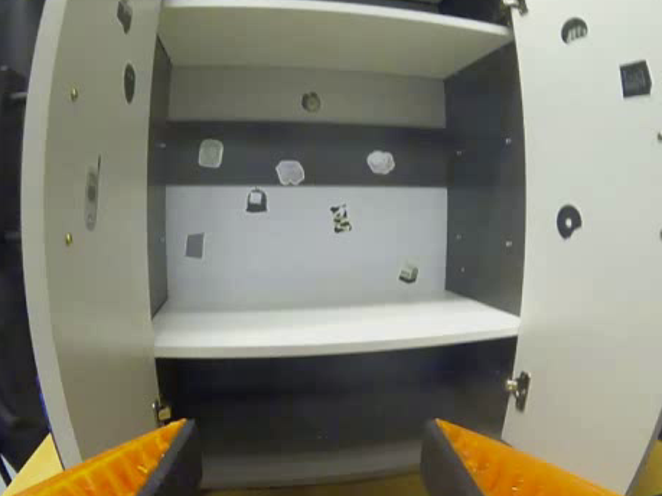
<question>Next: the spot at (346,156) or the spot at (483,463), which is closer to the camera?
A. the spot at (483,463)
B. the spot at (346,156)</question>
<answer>A.</answer>
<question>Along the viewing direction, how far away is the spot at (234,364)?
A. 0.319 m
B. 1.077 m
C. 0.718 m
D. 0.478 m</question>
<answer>C.</answer>
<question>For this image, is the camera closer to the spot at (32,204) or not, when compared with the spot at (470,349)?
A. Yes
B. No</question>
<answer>A.</answer>
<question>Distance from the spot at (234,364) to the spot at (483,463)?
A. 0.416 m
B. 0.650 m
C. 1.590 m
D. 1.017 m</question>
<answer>B.</answer>
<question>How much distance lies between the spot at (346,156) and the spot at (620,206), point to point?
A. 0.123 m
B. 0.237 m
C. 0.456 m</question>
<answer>C.</answer>
